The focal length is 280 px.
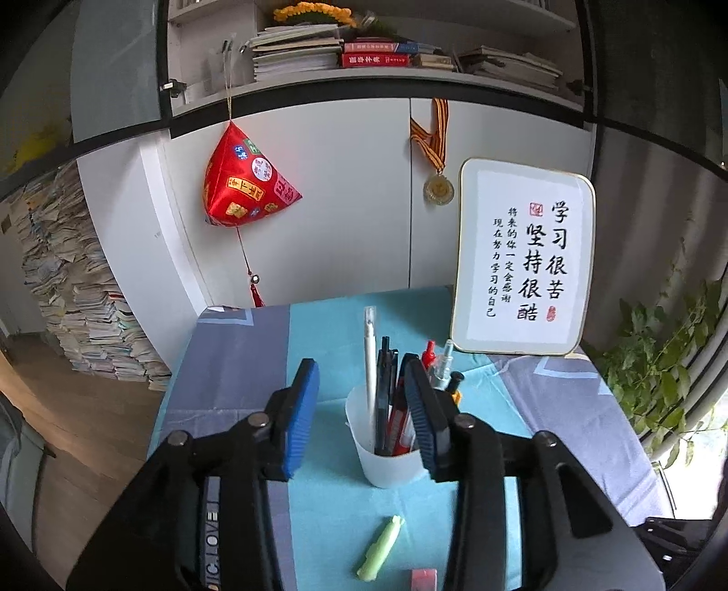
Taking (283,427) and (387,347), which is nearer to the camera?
(283,427)

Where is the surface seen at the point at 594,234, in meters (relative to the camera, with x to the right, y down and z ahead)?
(0.295, -0.081, 0.265)

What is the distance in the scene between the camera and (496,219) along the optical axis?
0.293m

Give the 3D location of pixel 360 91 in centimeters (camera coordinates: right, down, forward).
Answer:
(-1.1, -39.1, 42.6)

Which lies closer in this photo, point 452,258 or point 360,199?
point 360,199

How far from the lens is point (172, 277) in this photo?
0.534 metres

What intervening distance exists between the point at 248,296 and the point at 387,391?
0.560m

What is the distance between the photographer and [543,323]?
0.996 ft

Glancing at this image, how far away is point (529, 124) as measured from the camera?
0.461m

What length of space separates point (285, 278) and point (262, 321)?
0.254 metres

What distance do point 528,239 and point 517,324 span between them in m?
0.106

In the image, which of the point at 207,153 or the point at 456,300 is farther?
the point at 207,153

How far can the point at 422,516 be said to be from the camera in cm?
18.3

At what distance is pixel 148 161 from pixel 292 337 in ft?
1.551

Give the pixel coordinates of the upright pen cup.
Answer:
[387, 455]

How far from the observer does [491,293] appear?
311mm

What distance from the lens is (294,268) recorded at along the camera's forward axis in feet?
2.055

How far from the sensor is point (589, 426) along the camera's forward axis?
8.61 inches
